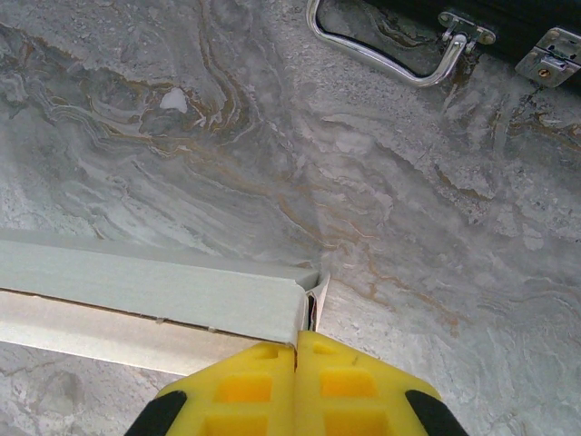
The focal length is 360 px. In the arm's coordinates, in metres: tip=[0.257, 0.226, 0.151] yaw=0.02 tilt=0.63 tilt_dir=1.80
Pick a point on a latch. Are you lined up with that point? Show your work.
Latch: at (554, 59)
Where the gripper would land if it went straight down: (326, 309)
Offset right in the picture ≈ 0.132 m
Offset up in the picture ≈ 0.135 m
Picture right, in the arm's axes = (cos(yaw), sin(yaw)) = (cos(0.02), sin(0.02)) = (1.000, 0.020)
Picture up, in the arm's axes = (-sin(yaw), cos(yaw)) = (-0.020, 1.000)
Move = offset right × picture right + offset up × picture up = 0.132 × (1.000, 0.020) + 0.135 × (-0.020, 1.000) = (0.129, 0.138) m
Goal = tip + move = (0.257, 0.226) + (0.129, 0.138) = (0.386, 0.364) m
Length of the move = √(0.129² + 0.138²) = 0.189 m
Lined up (within 0.02 m)? 0.189 ≥ 0.02, so no
